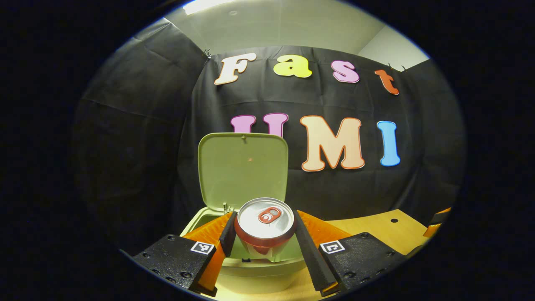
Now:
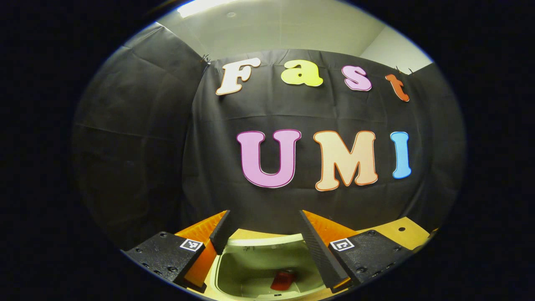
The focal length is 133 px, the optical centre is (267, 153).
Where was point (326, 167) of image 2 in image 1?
[312, 149]
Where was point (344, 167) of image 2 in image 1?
[329, 149]
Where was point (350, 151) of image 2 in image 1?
[335, 135]
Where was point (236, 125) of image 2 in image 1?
[231, 110]
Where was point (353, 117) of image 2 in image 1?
[339, 105]
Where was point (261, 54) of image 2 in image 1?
[258, 50]
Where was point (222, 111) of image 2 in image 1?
[219, 98]
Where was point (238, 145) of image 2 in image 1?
[231, 128]
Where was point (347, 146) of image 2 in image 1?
[332, 130]
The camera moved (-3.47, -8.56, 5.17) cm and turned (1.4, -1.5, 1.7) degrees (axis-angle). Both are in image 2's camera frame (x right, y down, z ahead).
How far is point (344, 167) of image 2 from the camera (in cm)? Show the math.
Same point in image 1: (329, 149)
Lens distortion: too large to triangulate
Estimated depth ≈ 53.0 cm
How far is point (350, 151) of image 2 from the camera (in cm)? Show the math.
Same point in image 1: (335, 135)
Lens distortion: too large to triangulate
Estimated depth ≈ 52.8 cm
